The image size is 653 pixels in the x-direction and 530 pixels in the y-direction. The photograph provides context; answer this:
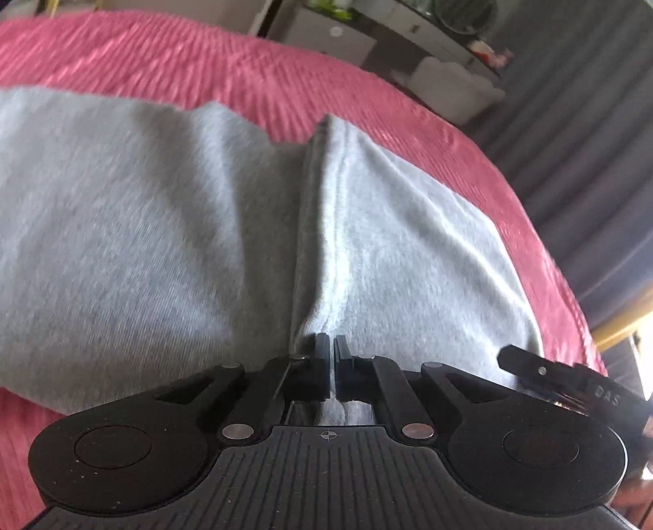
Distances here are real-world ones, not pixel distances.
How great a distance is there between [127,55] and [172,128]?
242mm

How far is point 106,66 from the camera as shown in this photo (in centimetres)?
22.6

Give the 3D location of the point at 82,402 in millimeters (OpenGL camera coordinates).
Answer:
(-108, -56, -94)

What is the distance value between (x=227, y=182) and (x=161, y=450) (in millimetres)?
165

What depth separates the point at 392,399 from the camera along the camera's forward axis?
3.02 inches

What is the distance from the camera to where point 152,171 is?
0.165 metres

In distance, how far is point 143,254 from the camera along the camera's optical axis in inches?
5.71

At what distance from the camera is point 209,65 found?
0.998 feet

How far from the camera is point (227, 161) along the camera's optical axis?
19.0cm

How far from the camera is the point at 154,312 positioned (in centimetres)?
13.5

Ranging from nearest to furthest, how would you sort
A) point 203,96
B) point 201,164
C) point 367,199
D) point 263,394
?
point 263,394
point 201,164
point 367,199
point 203,96

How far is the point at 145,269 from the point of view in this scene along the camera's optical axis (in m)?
0.143

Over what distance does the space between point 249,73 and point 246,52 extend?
4.19 inches

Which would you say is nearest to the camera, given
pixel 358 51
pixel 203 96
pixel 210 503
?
pixel 210 503

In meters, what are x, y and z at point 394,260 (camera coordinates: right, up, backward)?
(0.045, 0.009, -0.208)

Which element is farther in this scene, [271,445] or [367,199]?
[367,199]

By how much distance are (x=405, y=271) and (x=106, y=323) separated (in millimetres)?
185

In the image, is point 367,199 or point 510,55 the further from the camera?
point 510,55

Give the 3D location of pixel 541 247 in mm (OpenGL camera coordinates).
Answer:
(468, 59, -558)

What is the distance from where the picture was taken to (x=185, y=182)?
6.69 inches

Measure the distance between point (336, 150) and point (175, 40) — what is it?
1.138 feet

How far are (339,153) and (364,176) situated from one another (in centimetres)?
2.5

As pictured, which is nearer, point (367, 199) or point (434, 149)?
point (367, 199)
